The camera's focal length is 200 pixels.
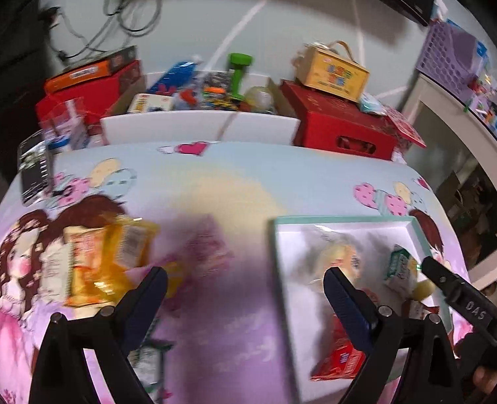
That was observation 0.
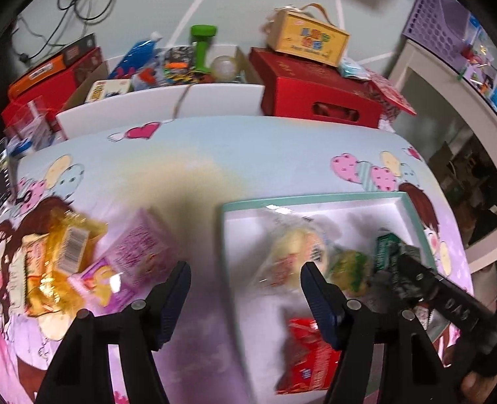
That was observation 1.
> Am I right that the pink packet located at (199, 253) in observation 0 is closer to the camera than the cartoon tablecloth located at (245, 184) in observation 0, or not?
yep
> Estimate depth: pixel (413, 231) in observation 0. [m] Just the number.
0.286
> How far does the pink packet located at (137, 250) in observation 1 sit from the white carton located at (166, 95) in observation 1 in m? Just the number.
0.267
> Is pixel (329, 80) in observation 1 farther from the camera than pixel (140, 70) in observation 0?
nope
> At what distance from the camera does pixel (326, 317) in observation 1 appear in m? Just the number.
0.071
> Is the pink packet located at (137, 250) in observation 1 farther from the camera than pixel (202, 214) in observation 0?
nope
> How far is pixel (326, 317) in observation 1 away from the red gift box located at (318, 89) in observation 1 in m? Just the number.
0.445
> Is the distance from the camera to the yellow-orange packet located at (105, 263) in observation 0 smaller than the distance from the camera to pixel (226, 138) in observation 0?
yep
